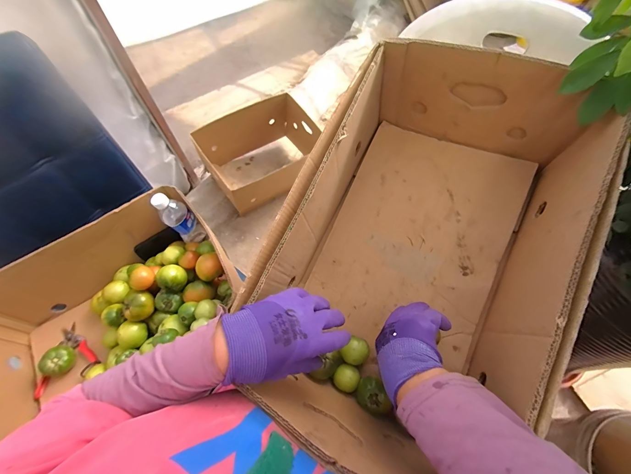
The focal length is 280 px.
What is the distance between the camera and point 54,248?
56.0 cm

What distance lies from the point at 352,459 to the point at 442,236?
0.356 metres

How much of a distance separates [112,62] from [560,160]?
1.254 meters

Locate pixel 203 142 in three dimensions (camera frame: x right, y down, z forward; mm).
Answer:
(-483, -409, 1196)

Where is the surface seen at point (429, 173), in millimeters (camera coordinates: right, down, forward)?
(211, -116, 510)

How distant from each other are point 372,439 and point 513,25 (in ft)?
2.635

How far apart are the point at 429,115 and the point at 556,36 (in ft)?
1.095

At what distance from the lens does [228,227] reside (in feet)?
4.223

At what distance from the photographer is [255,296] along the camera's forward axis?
13.22 inches

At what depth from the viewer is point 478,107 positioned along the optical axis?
44.0cm

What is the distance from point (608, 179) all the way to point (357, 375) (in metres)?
0.392

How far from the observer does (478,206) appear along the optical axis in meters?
0.480

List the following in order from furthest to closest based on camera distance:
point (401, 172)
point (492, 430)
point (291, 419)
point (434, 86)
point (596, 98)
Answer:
point (401, 172) > point (434, 86) > point (596, 98) > point (291, 419) > point (492, 430)

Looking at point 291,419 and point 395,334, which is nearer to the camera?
point 291,419

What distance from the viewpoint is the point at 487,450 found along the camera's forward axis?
220 mm

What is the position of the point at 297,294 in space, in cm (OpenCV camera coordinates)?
(-2.1, 7.0, 33.5)

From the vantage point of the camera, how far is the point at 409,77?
44.1cm

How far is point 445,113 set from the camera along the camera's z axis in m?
0.474

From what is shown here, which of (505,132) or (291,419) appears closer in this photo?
(291,419)

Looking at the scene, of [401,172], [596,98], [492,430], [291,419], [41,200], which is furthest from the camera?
[41,200]

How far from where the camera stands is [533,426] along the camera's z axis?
0.250 metres

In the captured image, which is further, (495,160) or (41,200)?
(41,200)

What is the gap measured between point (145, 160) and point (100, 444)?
115.0 cm
